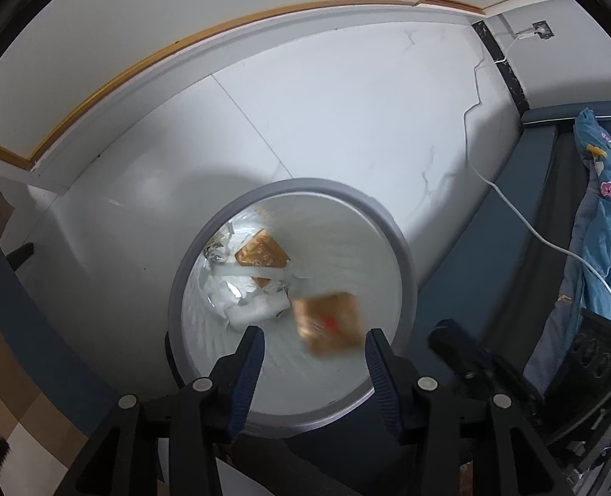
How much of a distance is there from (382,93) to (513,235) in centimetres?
40.0

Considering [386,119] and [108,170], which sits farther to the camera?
[386,119]

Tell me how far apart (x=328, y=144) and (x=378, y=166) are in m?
0.12

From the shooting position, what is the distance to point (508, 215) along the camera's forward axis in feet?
1.43

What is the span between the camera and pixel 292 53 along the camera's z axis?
40.4 cm

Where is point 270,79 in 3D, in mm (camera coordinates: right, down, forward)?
(-62, -298, 393)

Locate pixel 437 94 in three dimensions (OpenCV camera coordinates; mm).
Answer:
(356, -432, 569)

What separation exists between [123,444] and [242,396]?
0.04m

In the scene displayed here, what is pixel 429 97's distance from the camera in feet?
1.82

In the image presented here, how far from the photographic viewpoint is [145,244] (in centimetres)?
32.8

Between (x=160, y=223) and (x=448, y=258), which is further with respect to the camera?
(x=448, y=258)

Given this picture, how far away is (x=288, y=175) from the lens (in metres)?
0.42

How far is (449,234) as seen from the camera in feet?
1.85

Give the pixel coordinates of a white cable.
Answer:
(508, 203)

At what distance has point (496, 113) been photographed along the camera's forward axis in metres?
0.66

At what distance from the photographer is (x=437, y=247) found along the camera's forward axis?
0.55m

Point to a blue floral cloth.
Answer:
(607, 219)

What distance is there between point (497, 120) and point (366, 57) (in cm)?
56.4

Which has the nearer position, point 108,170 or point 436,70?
point 108,170

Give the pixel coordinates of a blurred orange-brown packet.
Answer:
(328, 323)
